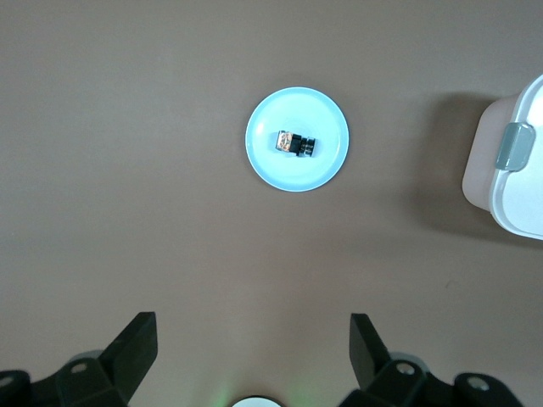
[request] Is the light blue plate located at (304, 112)'s width under 8 centimetres?
A. Yes
B. No
[reply] B. No
[request] What depth would a depth sensor at the camera report for the light blue plate located at (304, 112)?
A. 108.9 centimetres
B. 199.8 centimetres
C. 59.3 centimetres
[reply] C. 59.3 centimetres
